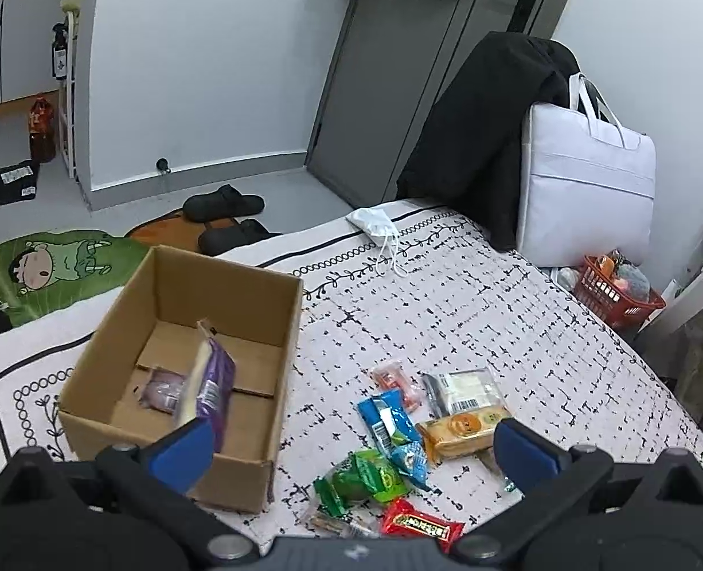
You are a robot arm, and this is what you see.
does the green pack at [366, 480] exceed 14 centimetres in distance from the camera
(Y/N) Y
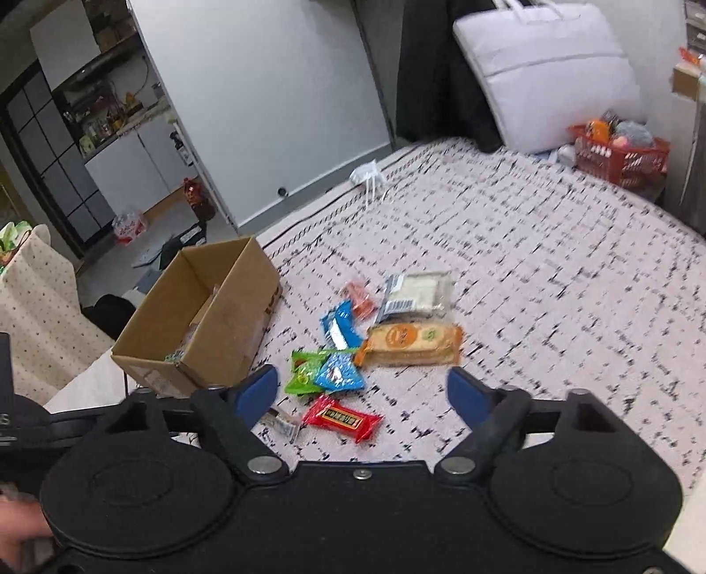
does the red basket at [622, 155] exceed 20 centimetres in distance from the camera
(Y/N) Y
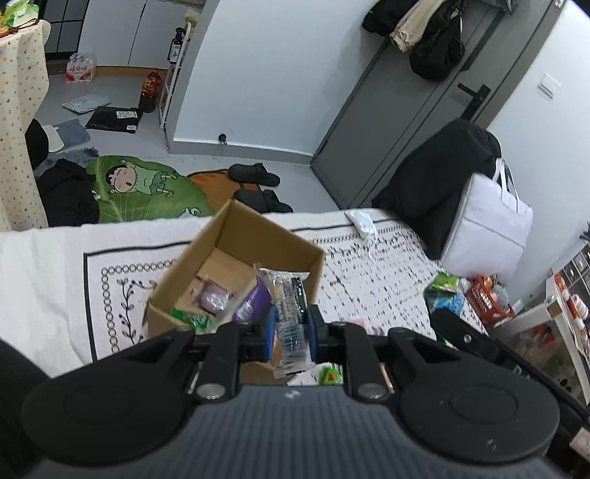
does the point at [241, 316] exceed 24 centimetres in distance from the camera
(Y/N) Y
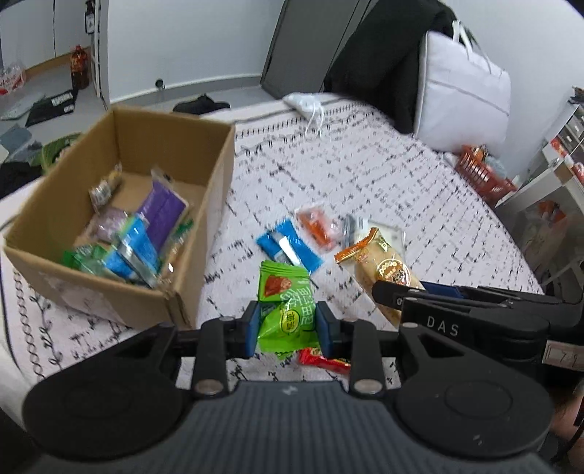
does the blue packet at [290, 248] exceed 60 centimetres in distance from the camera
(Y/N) N
